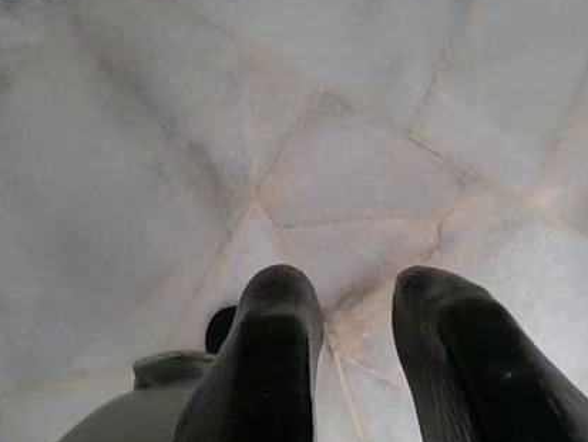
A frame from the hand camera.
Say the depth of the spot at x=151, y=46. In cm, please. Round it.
67 cm
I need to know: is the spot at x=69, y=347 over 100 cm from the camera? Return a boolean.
false
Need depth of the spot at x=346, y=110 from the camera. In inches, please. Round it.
26 in
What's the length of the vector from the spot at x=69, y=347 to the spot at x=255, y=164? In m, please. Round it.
0.29 m
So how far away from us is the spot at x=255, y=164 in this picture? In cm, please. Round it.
64 cm
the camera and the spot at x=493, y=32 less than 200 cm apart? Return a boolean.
true
